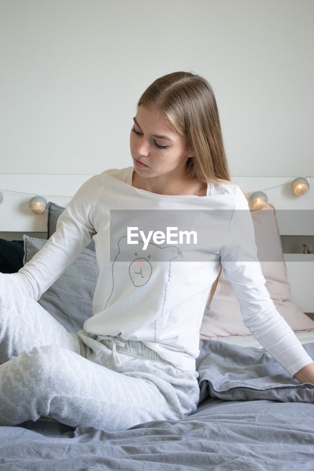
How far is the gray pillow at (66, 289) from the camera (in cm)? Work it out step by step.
Opposite edges: (24, 235), (75, 333)
Actual size ≈ 38.9 cm
Size in pixels = √((75 - 24)² + (333 - 235)²) = 110 px
Focal length ≈ 410 px
Distance = focal length · actual size / size in pixels = 410 · 38.9 / 110 = 145.0 cm
